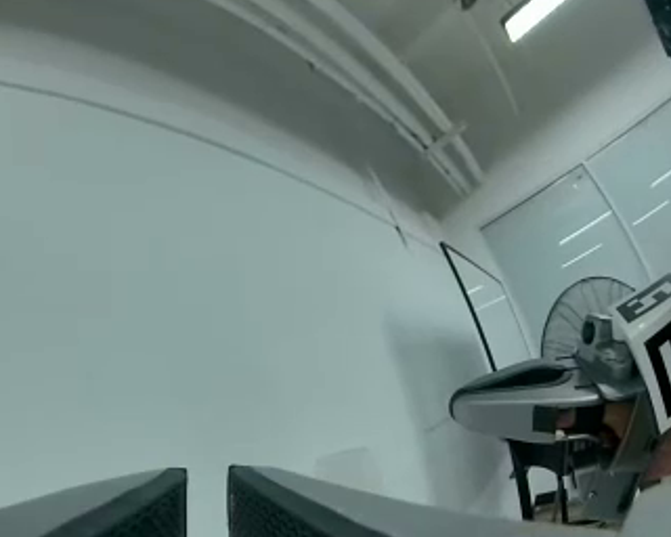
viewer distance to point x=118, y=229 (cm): 56
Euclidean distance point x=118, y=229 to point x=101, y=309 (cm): 20
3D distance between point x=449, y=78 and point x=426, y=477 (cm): 283
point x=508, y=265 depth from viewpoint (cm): 282
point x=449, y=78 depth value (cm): 261
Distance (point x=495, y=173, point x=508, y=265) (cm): 81
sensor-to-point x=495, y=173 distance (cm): 293
